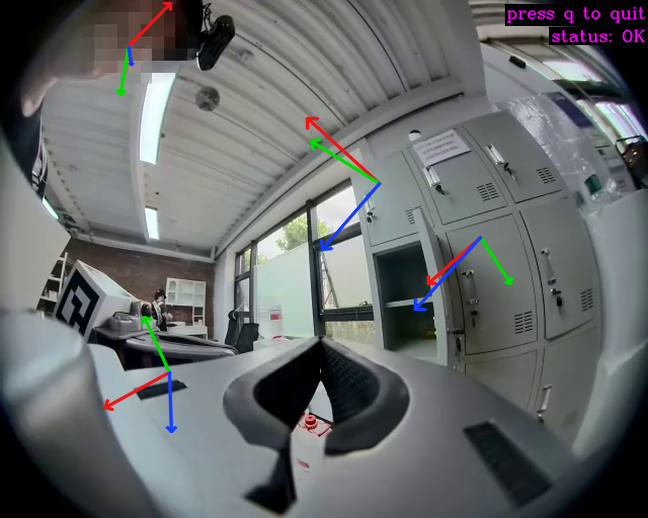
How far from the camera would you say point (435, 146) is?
0.48 m

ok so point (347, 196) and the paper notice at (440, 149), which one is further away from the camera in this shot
point (347, 196)

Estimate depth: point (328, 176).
1.66 m

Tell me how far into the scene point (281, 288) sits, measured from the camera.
2.21 m

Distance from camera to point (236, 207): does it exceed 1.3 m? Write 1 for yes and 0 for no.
1

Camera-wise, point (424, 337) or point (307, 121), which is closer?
point (424, 337)

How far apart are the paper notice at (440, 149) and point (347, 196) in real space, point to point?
1.32 m

